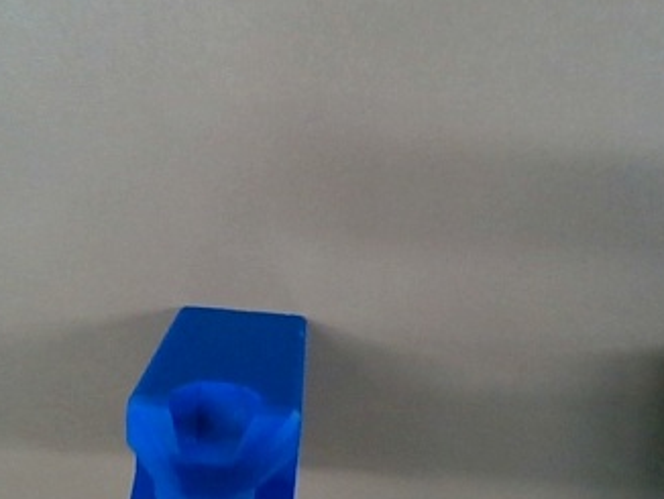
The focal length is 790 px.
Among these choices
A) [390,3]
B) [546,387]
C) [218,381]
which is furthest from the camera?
[546,387]

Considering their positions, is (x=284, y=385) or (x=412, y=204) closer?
(x=284, y=385)

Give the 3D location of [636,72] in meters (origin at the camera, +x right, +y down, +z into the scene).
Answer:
(0.100, -0.058, 0.261)

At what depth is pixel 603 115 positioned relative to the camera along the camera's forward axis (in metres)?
0.264

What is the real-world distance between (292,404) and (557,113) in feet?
0.437

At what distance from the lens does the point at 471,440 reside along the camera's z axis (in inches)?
11.42

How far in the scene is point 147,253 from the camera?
0.271 meters

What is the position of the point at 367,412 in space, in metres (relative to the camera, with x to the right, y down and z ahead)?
(0.013, 0.060, 0.287)

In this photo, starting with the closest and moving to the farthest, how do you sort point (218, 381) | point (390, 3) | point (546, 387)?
point (218, 381) < point (390, 3) < point (546, 387)

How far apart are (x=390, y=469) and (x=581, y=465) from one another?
0.072 m

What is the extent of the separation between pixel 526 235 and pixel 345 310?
6.8 centimetres

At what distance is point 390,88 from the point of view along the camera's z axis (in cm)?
26.0

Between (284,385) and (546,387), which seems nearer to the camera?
(284,385)

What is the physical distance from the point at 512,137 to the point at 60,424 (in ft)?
0.628

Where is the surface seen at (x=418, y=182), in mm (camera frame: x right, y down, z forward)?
(29, -22, 268)

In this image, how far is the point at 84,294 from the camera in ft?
0.898

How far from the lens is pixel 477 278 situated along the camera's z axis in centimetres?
27.6

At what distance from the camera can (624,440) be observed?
11.47 inches

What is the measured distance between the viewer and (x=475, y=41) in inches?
10.15

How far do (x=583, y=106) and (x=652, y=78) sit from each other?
0.024 metres

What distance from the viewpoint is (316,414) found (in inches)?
11.27

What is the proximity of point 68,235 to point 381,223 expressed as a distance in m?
0.108
